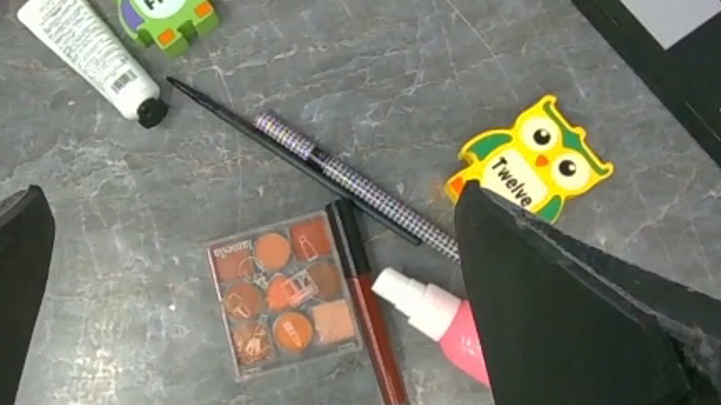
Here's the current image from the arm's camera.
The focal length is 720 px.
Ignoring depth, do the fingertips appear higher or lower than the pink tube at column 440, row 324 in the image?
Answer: higher
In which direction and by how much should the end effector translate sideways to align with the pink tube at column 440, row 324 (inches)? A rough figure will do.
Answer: right 3 in
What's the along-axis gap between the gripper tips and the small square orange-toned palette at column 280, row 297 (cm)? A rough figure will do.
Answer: approx. 8 cm
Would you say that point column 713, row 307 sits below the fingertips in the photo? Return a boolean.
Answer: true
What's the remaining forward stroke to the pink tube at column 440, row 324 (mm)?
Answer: approx. 58 mm
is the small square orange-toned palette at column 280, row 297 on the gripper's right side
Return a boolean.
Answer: true
